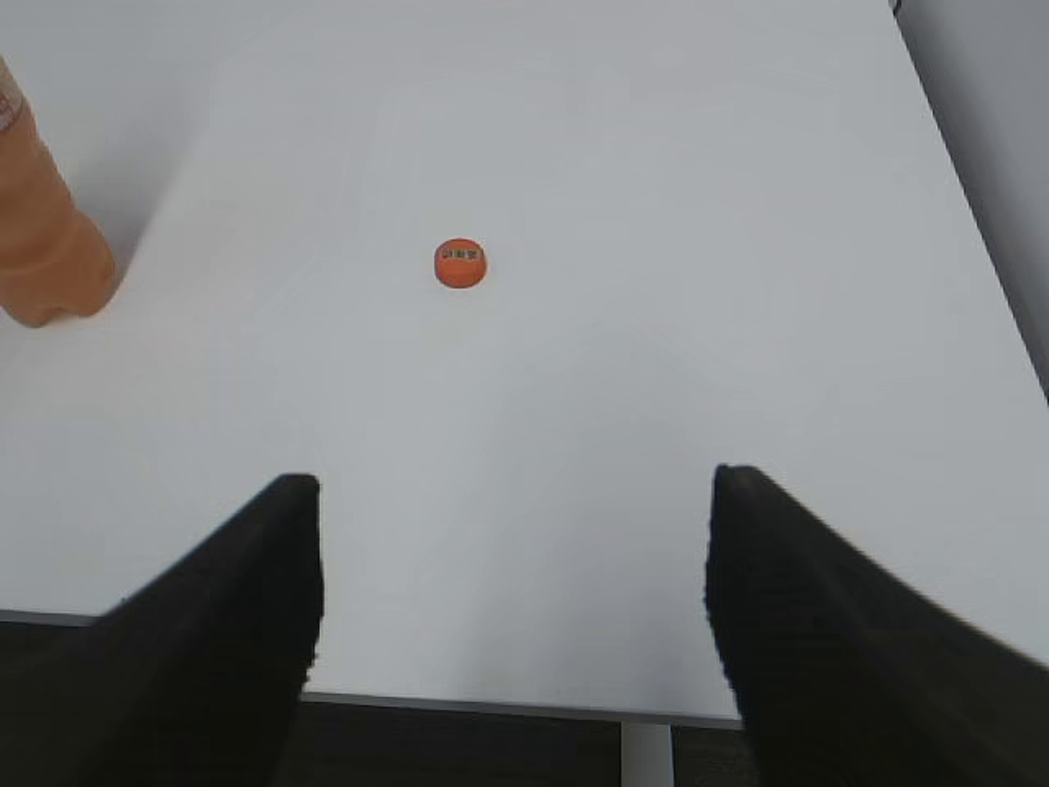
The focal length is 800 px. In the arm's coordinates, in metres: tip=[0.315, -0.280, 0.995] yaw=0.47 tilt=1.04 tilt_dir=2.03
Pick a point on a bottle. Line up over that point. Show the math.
Bottle: pixel (56, 258)
Spot straight below the gripper: (495, 779)
Error right in the image ≈ -0.217 m
Error up in the image ≈ 0.226 m
Image right, in the arm's axes = (cos(yaw), sin(yaw)) = (cos(0.47), sin(0.47)) = (0.892, 0.453)
Image up, in the arm's axes = (-sin(yaw), cos(yaw)) = (-0.453, 0.892)
Move = error right · image right + error up · image up = -0.217 · (0.892, 0.453) + 0.226 · (-0.453, 0.892) = (-0.296, 0.103) m
Goal = tip + move = (0.315, -0.280) + (-0.296, 0.103) = (0.019, -0.177) m
Distance to move = √((-0.296)² + 0.103²) = 0.313 m
Lined up to begin with (within 0.02 m)? 0.313 ≥ 0.02, so no
